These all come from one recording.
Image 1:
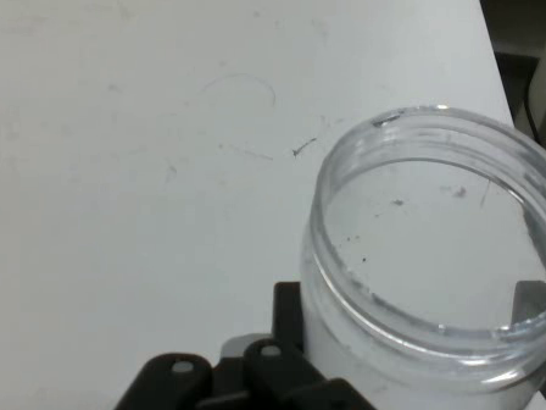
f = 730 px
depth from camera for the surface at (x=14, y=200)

The camera is 40.3 cm from the surface at (x=14, y=200).

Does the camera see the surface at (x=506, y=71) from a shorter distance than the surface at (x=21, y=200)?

no

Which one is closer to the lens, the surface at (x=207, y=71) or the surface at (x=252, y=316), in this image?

That would be the surface at (x=252, y=316).

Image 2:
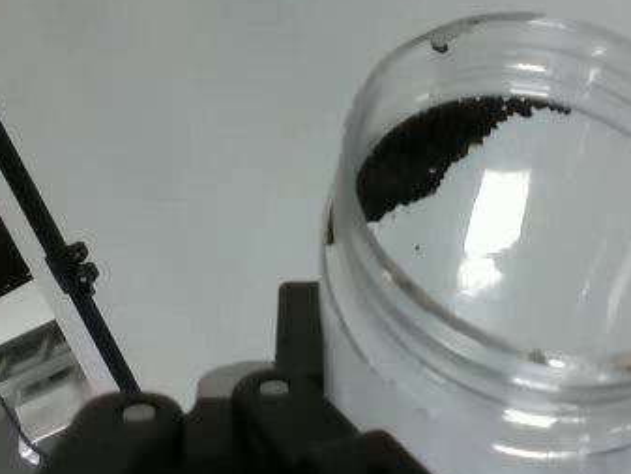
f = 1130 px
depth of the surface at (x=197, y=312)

It's 113.6 cm away.

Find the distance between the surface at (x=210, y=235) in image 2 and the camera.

I'd estimate 111.2 cm.

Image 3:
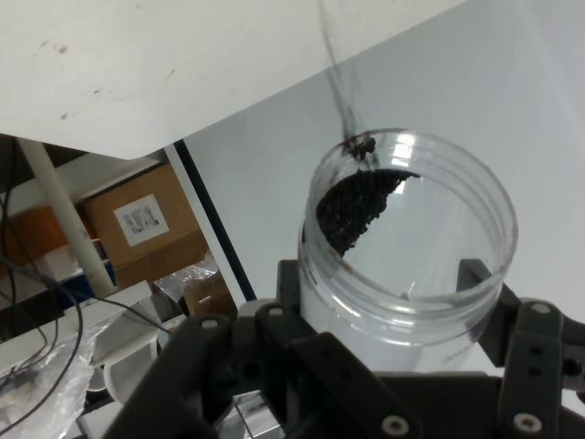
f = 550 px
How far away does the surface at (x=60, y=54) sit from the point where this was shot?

Approximately 37.9 cm.

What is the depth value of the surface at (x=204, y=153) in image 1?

The surface at (x=204, y=153) in image 1 sits about 44.0 cm away.

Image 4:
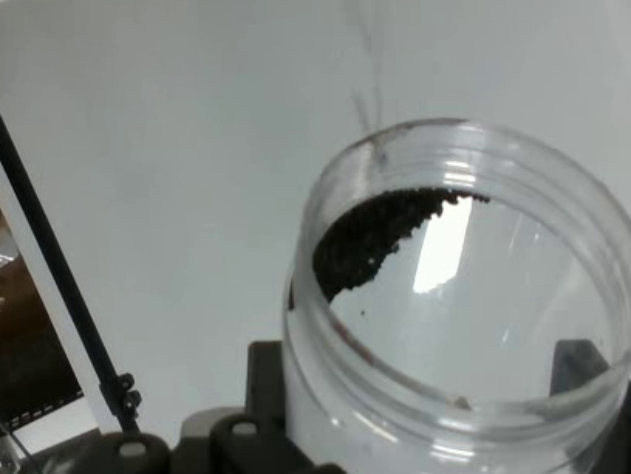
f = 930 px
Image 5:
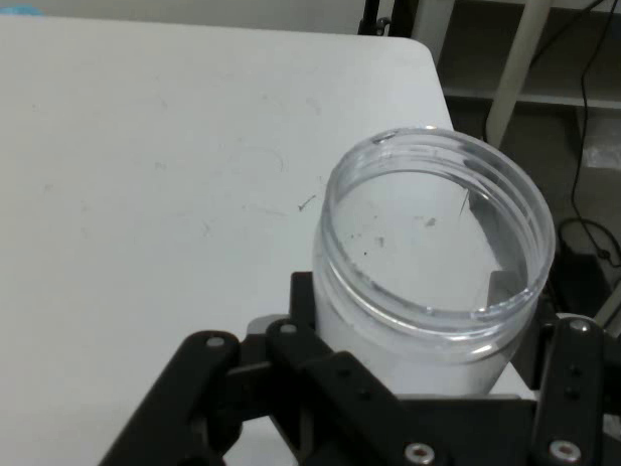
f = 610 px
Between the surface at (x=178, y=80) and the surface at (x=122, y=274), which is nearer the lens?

It looks like the surface at (x=122, y=274) is nearer.

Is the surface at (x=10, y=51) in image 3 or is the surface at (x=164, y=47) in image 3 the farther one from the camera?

That would be the surface at (x=164, y=47) in image 3.

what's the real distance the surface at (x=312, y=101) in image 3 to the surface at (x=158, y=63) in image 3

About 61.6 cm, straight-line.

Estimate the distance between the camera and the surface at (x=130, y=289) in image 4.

I'd estimate 109.2 cm.

